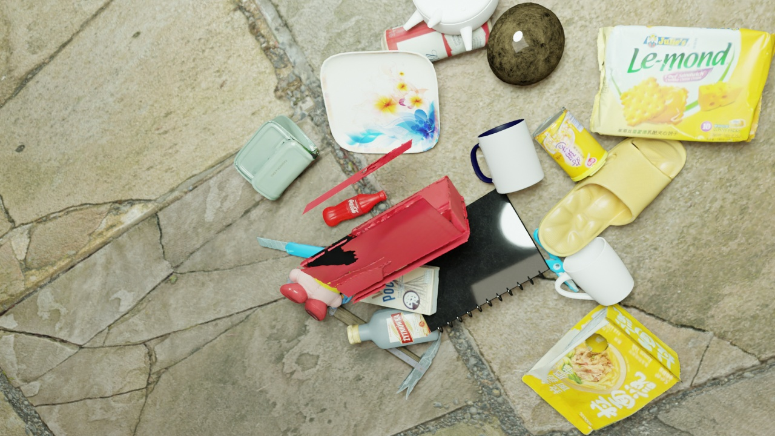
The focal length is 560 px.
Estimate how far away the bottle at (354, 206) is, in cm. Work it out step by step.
Opposite edges: (323, 219), (385, 193)
True span ~ 12.0 cm
Span in pixels = sqrt((385 - 323)**2 + (219 - 193)**2) = 67 px
Depth = focal length * true span / span in pixels = 560 * 12.0 / 67 = 100.3 cm
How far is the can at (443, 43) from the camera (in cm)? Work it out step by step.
Opposite edges: (382, 42), (488, 39)
True span ~ 16.5 cm
Span in pixels = sqrt((488 - 382)**2 + (42 - 39)**2) = 106 px
Depth = focal length * true span / span in pixels = 560 * 16.5 / 106 = 87.2 cm
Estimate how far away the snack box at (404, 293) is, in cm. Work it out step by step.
Opposite edges: (360, 299), (435, 312)
True span ~ 13.5 cm
Span in pixels = sqrt((435 - 360)**2 + (312 - 299)**2) = 76 px
Depth = focal length * true span / span in pixels = 560 * 13.5 / 76 = 99.5 cm
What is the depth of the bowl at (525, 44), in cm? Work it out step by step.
Opposite edges: (526, 2), (526, 85)
True span ~ 12.4 cm
Span in pixels = 85 - 2 = 83 px
Depth = focal length * true span / span in pixels = 560 * 12.4 / 83 = 83.7 cm
